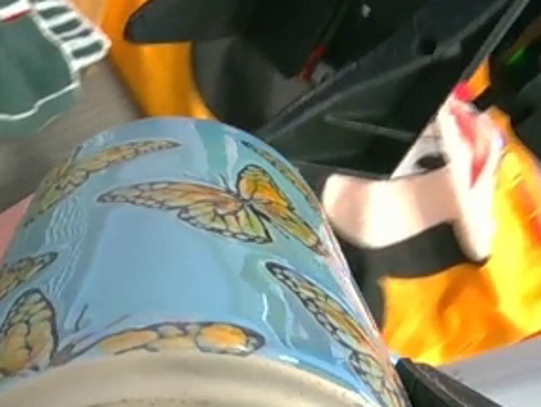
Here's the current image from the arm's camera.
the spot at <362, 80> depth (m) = 0.29
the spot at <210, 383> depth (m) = 0.08
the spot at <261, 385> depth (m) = 0.09
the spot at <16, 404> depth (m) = 0.08
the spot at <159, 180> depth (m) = 0.14
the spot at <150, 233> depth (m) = 0.12
